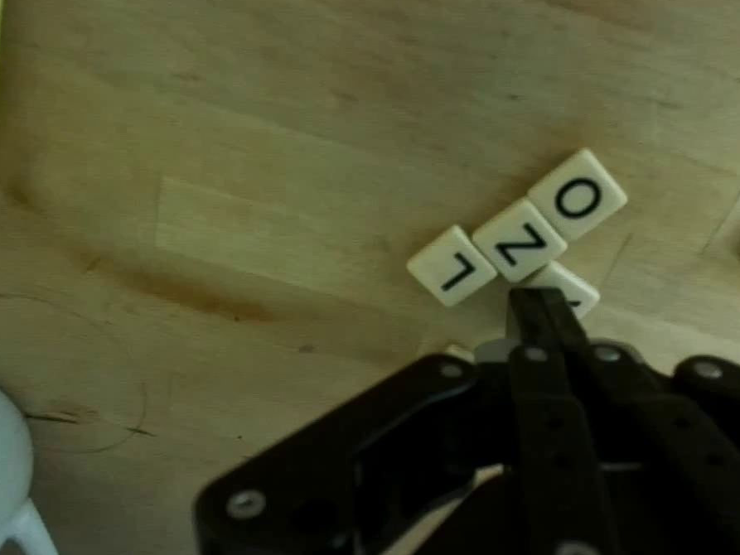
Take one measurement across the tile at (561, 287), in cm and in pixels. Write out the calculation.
True span ≈ 1.9 cm
Edges: (537, 272), (593, 307)
Span in the image = √((593 − 537)² + (307 − 272)²) = 66 px
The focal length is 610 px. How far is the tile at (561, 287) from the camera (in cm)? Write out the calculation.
Distance from the camera = focal length × true span ÷ span in the image = 610 × 1.9 ÷ 66 = 17.6 cm
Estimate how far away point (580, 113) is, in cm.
14.7
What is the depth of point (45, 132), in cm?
15.6
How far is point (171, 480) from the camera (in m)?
0.224
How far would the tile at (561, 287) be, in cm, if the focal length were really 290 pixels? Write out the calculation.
Distance from the camera = focal length × true span ÷ span in the image = 290 × 1.9 ÷ 66 = 8.3 cm
